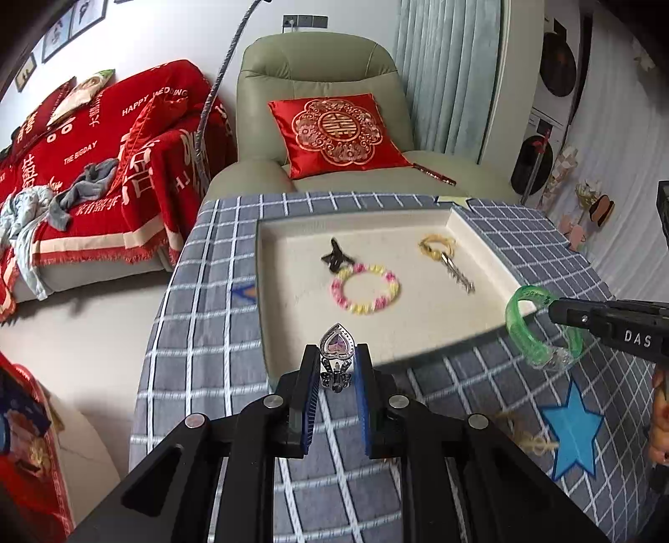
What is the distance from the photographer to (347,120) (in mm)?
756

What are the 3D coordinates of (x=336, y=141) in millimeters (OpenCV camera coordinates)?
(-2, -462, 737)

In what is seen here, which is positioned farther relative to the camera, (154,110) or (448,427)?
(154,110)

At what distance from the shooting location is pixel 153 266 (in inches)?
31.81

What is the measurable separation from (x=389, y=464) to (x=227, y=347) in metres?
0.171

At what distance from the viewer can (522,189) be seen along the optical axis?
49.89 inches

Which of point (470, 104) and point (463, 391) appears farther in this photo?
point (470, 104)

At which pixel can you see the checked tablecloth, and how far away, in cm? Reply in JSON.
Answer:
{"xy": [201, 334], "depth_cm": 22.4}

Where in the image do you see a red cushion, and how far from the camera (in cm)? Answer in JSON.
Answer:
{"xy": [335, 134], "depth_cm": 73.9}

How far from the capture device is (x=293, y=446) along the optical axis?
0.062 metres

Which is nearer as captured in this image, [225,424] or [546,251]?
[225,424]

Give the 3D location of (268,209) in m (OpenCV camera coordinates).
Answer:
(-0.109, -0.121, 0.387)

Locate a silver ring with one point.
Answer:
(336, 355)

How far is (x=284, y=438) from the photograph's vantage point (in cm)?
6.4

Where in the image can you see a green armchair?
(318,63)

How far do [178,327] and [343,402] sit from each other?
17.6cm

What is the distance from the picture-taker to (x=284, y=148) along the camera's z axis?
856 millimetres

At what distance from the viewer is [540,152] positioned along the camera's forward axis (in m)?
0.963

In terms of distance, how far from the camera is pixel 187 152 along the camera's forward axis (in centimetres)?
70.0

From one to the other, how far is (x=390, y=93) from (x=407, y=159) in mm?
415

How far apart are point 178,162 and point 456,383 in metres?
0.838
